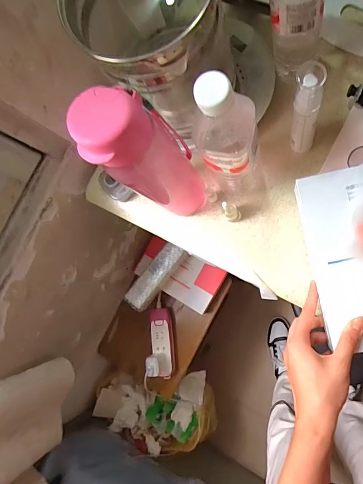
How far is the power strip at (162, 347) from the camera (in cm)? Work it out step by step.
Edge pixels: (160, 308), (165, 378)
Actual size ~ 18.2 cm
Size in pixels = sqrt((165 - 160)**2 + (378 - 308)**2) = 70 px
Focal length ~ 330 px
Depth = focal length * actual size / size in pixels = 330 * 18.2 / 70 = 85.8 cm
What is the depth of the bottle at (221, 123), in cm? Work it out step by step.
Edge pixels: (223, 72), (223, 187)
Actual size ~ 13.1 cm
Size in pixels = 187 - 72 = 115 px
Depth = focal length * actual size / size in pixels = 330 * 13.1 / 115 = 37.6 cm
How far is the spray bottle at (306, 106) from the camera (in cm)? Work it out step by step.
Edge pixels: (312, 60), (304, 152)
Actual size ~ 11.1 cm
Size in pixels = sqrt((312 - 304)**2 + (152 - 60)**2) = 92 px
Depth = focal length * actual size / size in pixels = 330 * 11.1 / 92 = 39.8 cm
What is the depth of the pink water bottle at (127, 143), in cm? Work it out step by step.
Edge pixels: (68, 107), (207, 197)
Actual size ~ 18.5 cm
Size in pixels = sqrt((207 - 68)**2 + (197 - 107)**2) = 166 px
Depth = focal length * actual size / size in pixels = 330 * 18.5 / 166 = 36.8 cm
